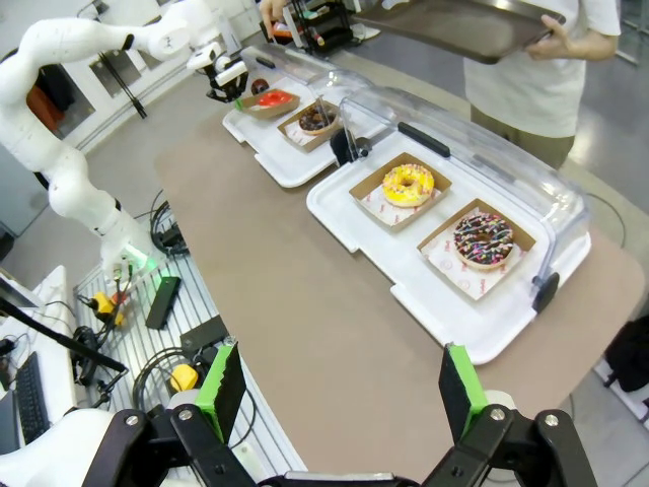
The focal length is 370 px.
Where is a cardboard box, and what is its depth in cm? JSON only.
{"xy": [392, 217], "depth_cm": 62.7}
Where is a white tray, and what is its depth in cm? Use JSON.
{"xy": [485, 325], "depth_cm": 47.7}
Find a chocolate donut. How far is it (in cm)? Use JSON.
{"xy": [483, 235], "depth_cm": 52.2}
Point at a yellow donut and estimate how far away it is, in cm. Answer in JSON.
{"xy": [409, 185], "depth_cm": 64.5}
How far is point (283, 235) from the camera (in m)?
0.70
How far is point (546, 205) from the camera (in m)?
0.36
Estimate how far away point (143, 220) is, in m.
1.15
